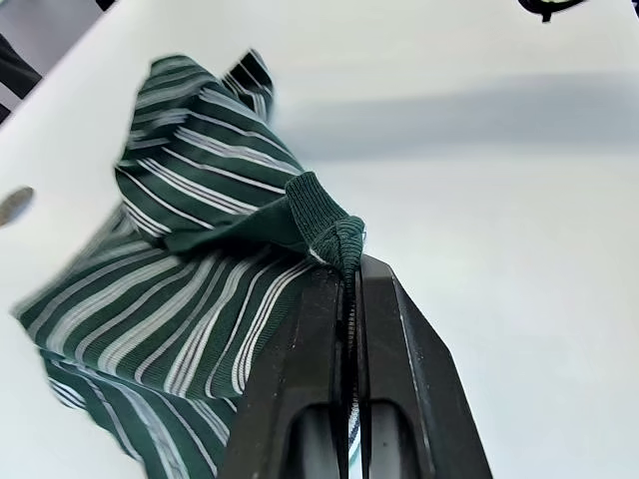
<question>Judging by depth only, is the surface at (28,321) nearer to the viewer than the surface at (327,309)? True or false?</question>
<answer>False.</answer>
<question>How far does the surface at (541,371) sit from the surface at (327,309) (millimetres)?</question>
<answer>167 mm.</answer>
<question>Which is closer: the surface at (541,371), the surface at (128,274)?</question>
<answer>The surface at (541,371).</answer>
<question>Q: distance between the surface at (244,88) and the surface at (133,268) (millimetres)?</question>
<answer>200 mm.</answer>
